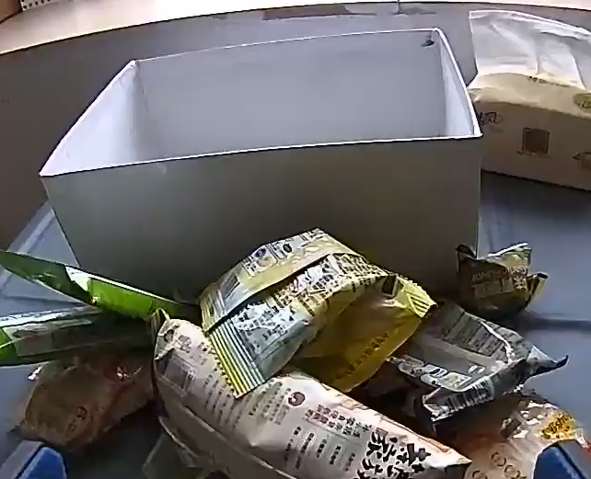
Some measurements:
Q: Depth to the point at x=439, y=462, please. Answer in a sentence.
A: It's roughly 8.0 inches from the lens.
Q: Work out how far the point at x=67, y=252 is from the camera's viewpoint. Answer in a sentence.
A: It's roughly 19.2 inches from the lens.
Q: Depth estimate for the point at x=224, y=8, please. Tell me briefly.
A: Estimated at 23.0 inches.
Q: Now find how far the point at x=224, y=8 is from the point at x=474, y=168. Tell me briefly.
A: Roughly 15.0 inches in a straight line.
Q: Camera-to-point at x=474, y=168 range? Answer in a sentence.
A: I'd estimate 12.8 inches.
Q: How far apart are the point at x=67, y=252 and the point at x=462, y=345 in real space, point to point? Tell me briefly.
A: 14.0 inches
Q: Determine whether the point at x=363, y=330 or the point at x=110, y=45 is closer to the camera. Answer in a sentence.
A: It looks like the point at x=363, y=330 is nearer.
